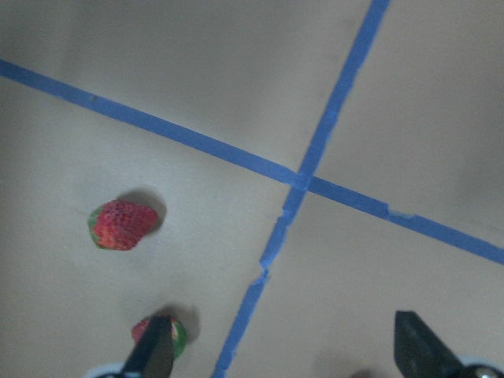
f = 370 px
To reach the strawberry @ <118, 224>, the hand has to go left.
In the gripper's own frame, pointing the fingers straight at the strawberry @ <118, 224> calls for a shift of 0.091 meters to the left and 0.032 meters up.
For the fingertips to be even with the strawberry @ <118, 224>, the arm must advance 0.054 meters.
